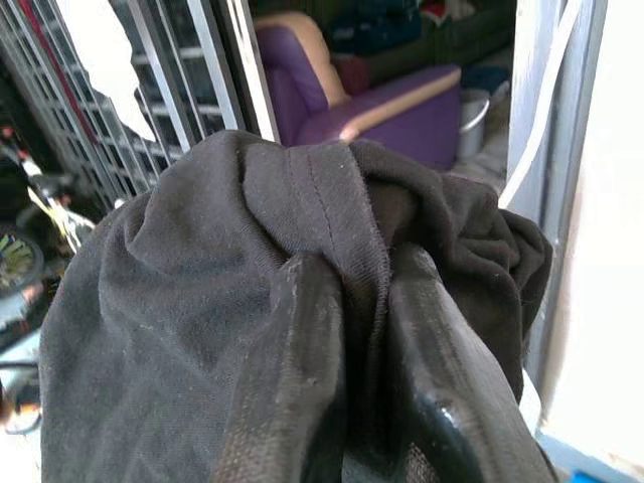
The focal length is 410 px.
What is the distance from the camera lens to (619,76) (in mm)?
460

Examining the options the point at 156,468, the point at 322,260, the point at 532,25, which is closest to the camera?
the point at 322,260

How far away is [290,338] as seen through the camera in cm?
6.2

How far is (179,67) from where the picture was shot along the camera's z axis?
3.355ft

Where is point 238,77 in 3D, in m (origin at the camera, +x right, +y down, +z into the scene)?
(-0.206, -0.394, 1.015)

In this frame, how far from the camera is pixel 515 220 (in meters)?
0.140

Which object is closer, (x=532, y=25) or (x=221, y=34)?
(x=532, y=25)

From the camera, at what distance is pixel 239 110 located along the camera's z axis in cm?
100.8

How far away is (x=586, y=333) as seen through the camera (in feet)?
2.161

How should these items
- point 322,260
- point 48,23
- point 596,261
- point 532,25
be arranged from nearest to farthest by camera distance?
point 322,260
point 532,25
point 596,261
point 48,23

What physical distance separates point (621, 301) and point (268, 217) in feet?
2.199

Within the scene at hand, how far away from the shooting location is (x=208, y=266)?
11.1 cm

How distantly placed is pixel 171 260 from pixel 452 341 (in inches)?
3.25

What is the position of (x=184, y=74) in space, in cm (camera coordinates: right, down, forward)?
(-34.5, -40.7, 102.7)

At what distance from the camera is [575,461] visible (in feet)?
2.629

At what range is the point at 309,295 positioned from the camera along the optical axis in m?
0.070

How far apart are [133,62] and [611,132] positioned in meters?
1.121

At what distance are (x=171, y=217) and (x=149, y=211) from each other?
1.0 centimetres

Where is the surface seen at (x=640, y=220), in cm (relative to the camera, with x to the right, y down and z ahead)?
(40.7, -1.9, 51.8)

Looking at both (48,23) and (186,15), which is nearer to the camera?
(186,15)

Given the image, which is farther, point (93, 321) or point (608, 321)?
point (608, 321)

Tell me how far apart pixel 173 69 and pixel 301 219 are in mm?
1102
